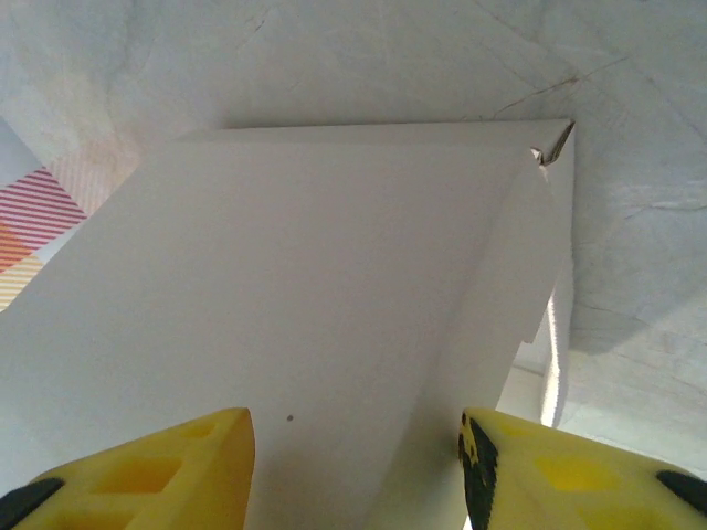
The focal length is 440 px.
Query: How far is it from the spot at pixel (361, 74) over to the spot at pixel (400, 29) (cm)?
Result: Approximately 2.5 centimeters.
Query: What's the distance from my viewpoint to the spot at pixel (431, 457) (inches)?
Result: Approximately 3.6 inches.
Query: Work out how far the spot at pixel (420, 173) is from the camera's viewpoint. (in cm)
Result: Approximately 12.6 centimeters.
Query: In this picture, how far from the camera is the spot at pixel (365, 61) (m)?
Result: Approximately 0.162 meters.
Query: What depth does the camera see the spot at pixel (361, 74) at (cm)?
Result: Approximately 16.6 centimeters.
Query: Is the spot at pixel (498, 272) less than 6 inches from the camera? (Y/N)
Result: Y.
